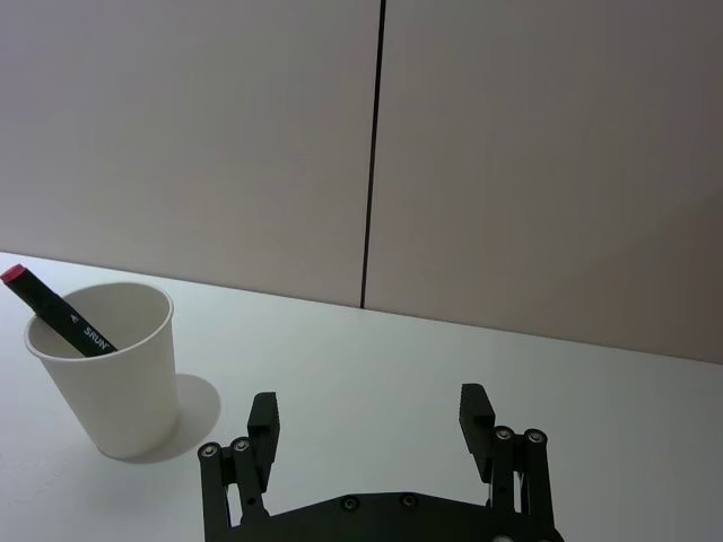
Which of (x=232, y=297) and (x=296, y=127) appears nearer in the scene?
(x=296, y=127)

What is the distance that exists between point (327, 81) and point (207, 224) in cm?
22.7

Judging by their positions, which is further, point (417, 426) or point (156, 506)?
point (417, 426)

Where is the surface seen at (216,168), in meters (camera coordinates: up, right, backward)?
(0.116, -0.167, -0.502)

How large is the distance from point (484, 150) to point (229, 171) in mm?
278

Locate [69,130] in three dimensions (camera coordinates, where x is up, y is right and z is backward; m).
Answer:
(0.162, -0.339, -0.506)

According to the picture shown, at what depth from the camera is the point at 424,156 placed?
0.457m

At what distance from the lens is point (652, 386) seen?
0.478 m

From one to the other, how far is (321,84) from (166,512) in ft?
1.297

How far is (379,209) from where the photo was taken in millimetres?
494

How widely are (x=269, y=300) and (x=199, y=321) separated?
8.7 centimetres

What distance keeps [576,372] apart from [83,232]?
24.89 inches

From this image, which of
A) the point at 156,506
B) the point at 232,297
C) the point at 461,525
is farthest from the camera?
the point at 232,297

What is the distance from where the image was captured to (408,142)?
45.3 cm

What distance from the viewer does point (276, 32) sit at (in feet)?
1.383

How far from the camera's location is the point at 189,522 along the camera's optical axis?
0.320m

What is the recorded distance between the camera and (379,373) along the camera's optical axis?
1.537 feet

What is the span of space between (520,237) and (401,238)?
0.129 meters

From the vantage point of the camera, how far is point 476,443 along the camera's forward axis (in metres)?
0.166

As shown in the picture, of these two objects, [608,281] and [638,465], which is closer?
[638,465]

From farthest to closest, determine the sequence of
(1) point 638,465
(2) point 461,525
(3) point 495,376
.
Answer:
(3) point 495,376 → (1) point 638,465 → (2) point 461,525

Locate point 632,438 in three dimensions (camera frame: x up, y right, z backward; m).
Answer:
(-0.160, 0.256, -0.419)

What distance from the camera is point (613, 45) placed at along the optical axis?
1.248 feet
